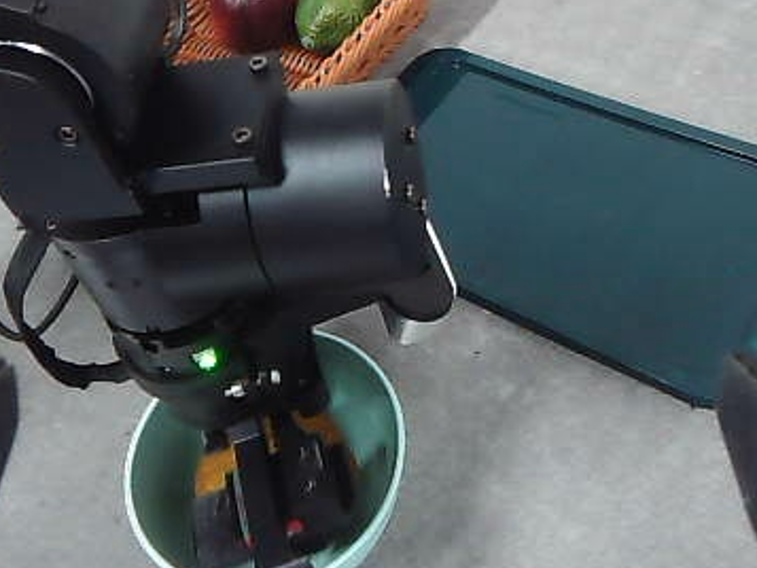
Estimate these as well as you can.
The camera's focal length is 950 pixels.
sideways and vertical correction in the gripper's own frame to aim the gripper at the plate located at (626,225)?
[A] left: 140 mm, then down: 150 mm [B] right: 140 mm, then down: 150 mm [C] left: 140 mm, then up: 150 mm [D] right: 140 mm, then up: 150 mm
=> [B]
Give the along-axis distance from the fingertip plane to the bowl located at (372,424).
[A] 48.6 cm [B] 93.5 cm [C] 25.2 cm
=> [C]
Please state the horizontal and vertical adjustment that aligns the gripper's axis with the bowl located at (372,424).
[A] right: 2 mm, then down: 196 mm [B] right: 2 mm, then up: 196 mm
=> [A]
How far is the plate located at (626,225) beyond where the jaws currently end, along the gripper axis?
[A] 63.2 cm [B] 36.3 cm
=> [B]
